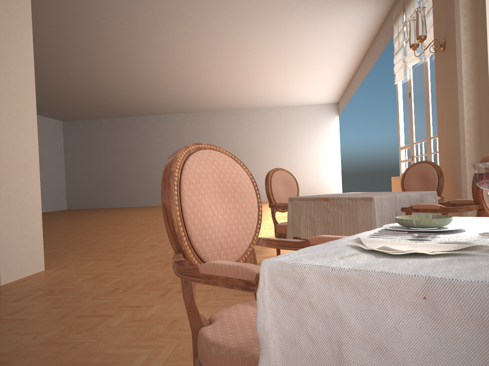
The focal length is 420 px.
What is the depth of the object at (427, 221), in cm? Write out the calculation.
Edges: (395, 220), (452, 220)
Physical span ≈ 12.4 cm
Apparent span = 452 − 395 = 57 px
Distance from the camera = focal length × physical span ÷ apparent span = 420 × 12.4 ÷ 57 = 91.4 cm
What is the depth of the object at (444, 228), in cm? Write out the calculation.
Edges: (382, 227), (462, 226)
Physical span ≈ 17.4 cm
Apparent span = √((462 − 382)² + (227 − 226)²) = 80 px
Distance from the camera = focal length × physical span ÷ apparent span = 420 × 17.4 ÷ 80 = 91.3 cm
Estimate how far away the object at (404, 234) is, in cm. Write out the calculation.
Edges: (373, 233), (437, 235)
Physical span ≈ 12.7 cm
Apparent span = √((437 − 373)² + (235 − 233)²) = 64 px
Distance from the camera = focal length × physical span ÷ apparent span = 420 × 12.7 ÷ 64 = 83.3 cm
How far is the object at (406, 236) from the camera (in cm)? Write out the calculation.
Edges: (373, 234), (434, 237)
Physical span ≈ 11.8 cm
Apparent span = √((434 − 373)² + (237 − 234)²) = 61 px
Distance from the camera = focal length × physical span ÷ apparent span = 420 × 11.8 ÷ 61 = 81.2 cm
